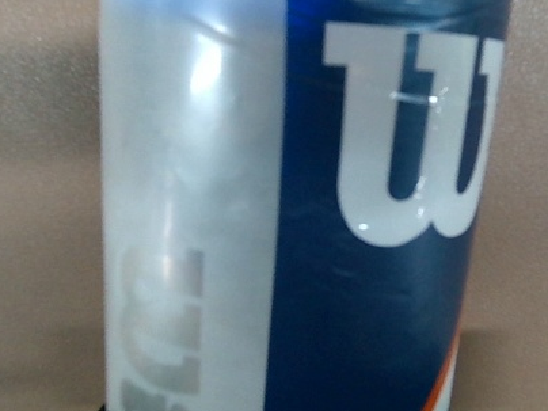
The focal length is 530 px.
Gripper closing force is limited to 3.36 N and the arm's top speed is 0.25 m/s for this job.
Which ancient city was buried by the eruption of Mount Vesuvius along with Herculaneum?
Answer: Pompeii
The point at <265, 46> and the point at <80, 77>: which one is nearer to the camera?
Answer: The point at <265, 46>
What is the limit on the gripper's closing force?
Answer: The gripper's closing force is limited to 3.36 N.
How far back from the lens is the can at <311, 196>?
Answer: 7.8 centimeters
please estimate depth for the point at <520, 91>
Answer: 13.0 centimeters
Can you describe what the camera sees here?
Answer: A shiny cylindrical container fills most of the view, with a silvery-white section on the left and a dark blue section on the right. A large white letter W is printed on the blue part, and there is a bit of orange near the lower right. The background is a plain brownish surface, and the picture is slightly blurry.
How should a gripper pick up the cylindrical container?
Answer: Close the fingers gently and evenly around its sides, since the glossy surface may be slippery.
Next, the distance between the can at <311, 196> and the point at <300, 34>.
Answer: 2.3 centimeters
